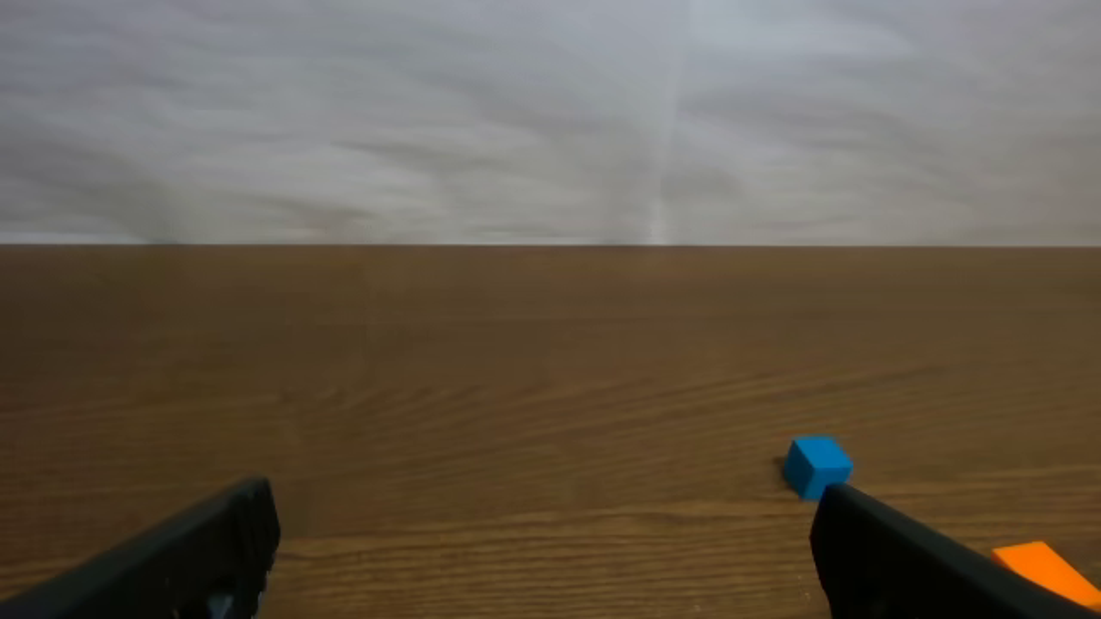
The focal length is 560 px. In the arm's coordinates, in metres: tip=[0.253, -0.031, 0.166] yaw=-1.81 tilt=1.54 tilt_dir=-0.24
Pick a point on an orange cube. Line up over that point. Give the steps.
Orange cube: pixel (1029, 557)
Going straight down, the gripper lands: below the picture
Error right in the picture ~ 0.269 m
Error up in the picture ~ 0.149 m
Picture right, in the arm's axes = (cos(yaw), sin(yaw)) = (cos(-1.81), sin(-1.81)) = (-0.237, -0.972)
Picture up, in the arm's axes = (-sin(yaw), cos(yaw)) = (0.972, -0.237)
Move = error right * picture right + error up * picture up = 0.269 * (-0.237, -0.972) + 0.149 * (0.972, -0.237) = (0.081, -0.297) m
Goal = tip + move = (0.253, -0.031) + (0.081, -0.297) = (0.334, -0.328) m
Length of the move = sqrt(0.081**2 + (-0.297)**2) = 0.308 m
Lined up to begin with (within 0.02 m)? 0.308 >= 0.02, so no
